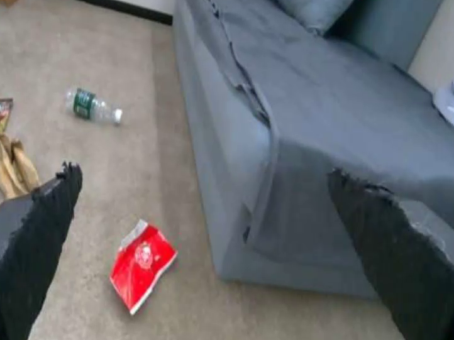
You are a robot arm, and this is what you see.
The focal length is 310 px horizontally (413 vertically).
How wide does the hand have to open to take the red snack packet at pixel (147, 254)?
=> 9.4 centimeters
Give me the range from the camera to the red snack packet at pixel (147, 254).
=> 62.6 centimeters
From this vantage point, how far off is the bottle at pixel (82, 102)?
=> 93.7 centimeters
